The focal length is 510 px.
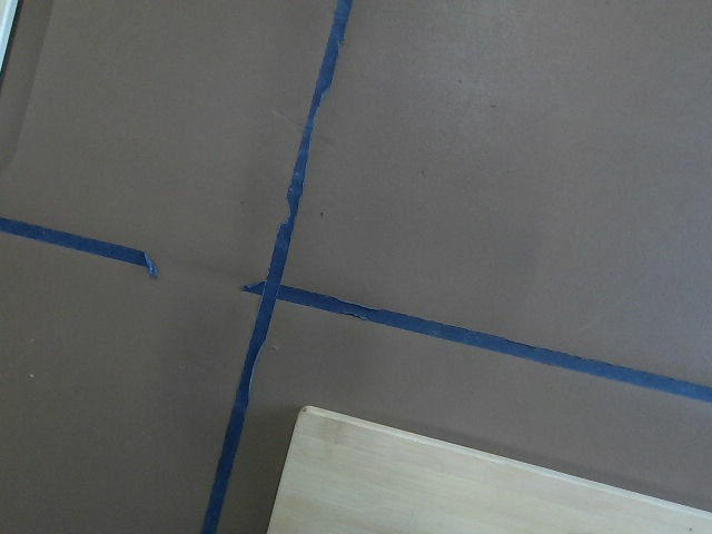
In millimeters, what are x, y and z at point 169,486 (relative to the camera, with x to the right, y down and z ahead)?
(-125, 147, 342)

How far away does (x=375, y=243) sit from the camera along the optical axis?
34.8 cm

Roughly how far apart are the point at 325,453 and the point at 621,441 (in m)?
0.193

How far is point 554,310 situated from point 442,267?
8.0 centimetres

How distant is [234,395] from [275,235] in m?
0.111

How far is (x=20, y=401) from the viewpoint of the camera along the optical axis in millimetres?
348

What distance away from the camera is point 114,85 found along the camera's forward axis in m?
0.359

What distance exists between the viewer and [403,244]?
0.347 m

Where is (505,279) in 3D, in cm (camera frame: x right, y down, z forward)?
(9.9, 1.0, 34.4)

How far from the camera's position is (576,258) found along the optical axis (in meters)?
0.344

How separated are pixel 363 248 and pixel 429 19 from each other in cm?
16.6

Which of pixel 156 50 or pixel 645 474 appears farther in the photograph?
pixel 156 50

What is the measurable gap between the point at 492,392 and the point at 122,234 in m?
0.272

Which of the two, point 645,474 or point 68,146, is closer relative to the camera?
point 645,474

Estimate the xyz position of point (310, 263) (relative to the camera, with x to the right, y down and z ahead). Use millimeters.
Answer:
(-31, -2, 348)

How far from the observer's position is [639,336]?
0.340m

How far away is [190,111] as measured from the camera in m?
0.357

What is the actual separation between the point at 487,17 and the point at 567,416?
0.904 feet

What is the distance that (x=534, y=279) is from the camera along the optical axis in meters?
0.344

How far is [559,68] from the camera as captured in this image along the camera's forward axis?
1.153 ft
